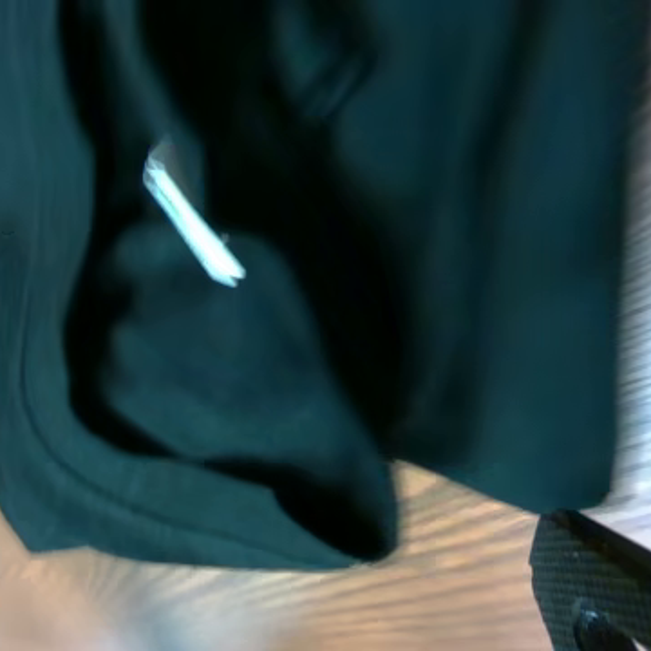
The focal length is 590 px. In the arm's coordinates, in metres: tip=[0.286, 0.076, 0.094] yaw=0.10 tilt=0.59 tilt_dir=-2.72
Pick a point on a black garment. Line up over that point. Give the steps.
Black garment: at (396, 129)
Where the gripper would land: (449, 280)
Error right in the image: about -0.020 m
Error up in the image: about 0.038 m
Image right, in the arm's axes = (cos(yaw), sin(yaw)) = (cos(0.10), sin(0.10)) = (0.995, 0.100)
Image up, in the arm's axes = (-sin(yaw), cos(yaw)) = (-0.100, 0.995)
Move = error right * image right + error up * image up = -0.020 * (0.995, 0.100) + 0.038 * (-0.100, 0.995) = (-0.024, 0.036) m
Target = tip + move = (0.286, 0.076) + (-0.024, 0.036) = (0.262, 0.112) m
Distance to move = sqrt((-0.024)^2 + 0.036^2) = 0.043 m
Lined up before moving (within 0.02 m)? 0.043 >= 0.02, so no
